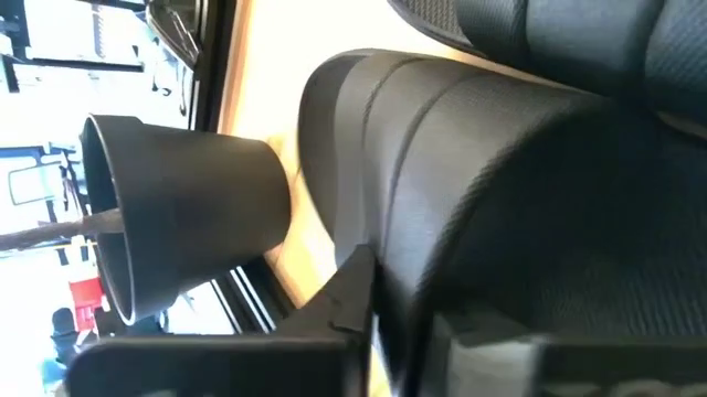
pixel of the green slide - Can't see any green slide
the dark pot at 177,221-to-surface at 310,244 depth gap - 2.7 in
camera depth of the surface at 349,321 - 2.4 in
